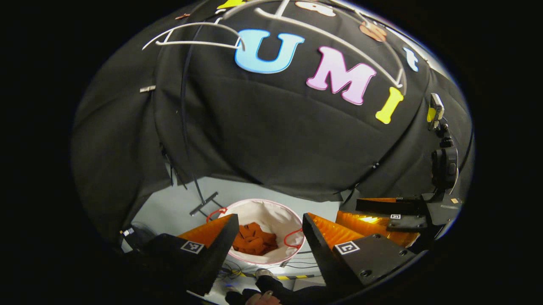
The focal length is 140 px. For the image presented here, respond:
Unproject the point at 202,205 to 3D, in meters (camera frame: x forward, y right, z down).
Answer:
(0.899, -0.546, 0.456)

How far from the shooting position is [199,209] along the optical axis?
0.867 m

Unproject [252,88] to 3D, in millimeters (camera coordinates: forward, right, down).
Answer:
(614, -97, -382)

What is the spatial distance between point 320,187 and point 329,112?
75.4 cm

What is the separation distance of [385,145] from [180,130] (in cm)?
139.8

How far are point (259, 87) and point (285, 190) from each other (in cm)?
95.3

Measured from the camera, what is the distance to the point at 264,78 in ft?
1.875

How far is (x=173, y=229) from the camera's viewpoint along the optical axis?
2.165ft

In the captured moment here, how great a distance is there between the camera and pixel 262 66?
52.6 centimetres

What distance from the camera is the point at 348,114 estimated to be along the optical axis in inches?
24.61

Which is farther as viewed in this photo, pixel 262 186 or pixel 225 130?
pixel 262 186

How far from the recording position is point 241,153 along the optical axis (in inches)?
37.19

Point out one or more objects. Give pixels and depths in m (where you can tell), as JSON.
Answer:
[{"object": "grey floor", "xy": [169, 203], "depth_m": 0.815}, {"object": "orange clothes", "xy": [253, 239]}, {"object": "laundry hamper", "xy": [271, 212]}]

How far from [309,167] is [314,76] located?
0.686 m

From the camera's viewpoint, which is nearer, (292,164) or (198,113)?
(198,113)

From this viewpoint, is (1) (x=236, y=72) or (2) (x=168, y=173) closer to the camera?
(1) (x=236, y=72)

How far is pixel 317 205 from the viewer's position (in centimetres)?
116.5

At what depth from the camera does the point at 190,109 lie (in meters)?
0.689
